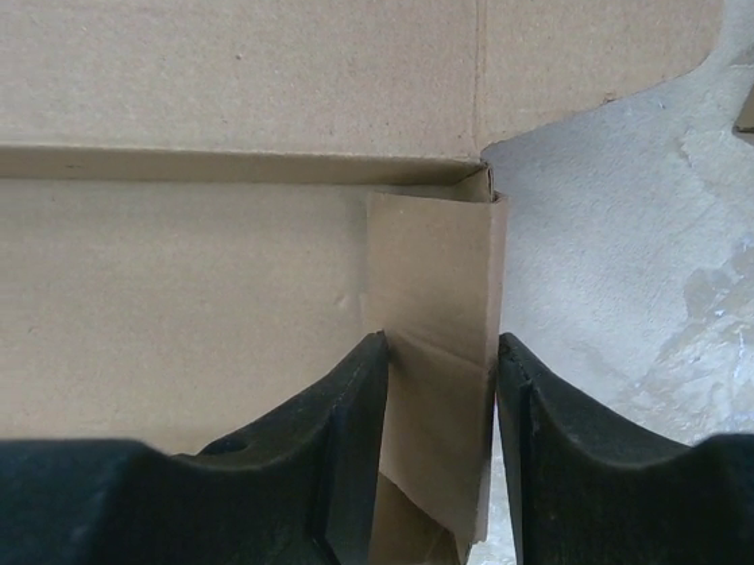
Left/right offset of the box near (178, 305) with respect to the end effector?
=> Left 7.8 centimeters.
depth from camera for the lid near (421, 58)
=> Around 10.8 centimeters.
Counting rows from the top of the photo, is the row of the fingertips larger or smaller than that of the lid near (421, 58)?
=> Larger.
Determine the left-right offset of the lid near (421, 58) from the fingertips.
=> Left 0.3 centimeters.
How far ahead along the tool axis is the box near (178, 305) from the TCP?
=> Around 1.5 centimeters.
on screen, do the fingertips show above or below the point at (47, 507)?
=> Above.
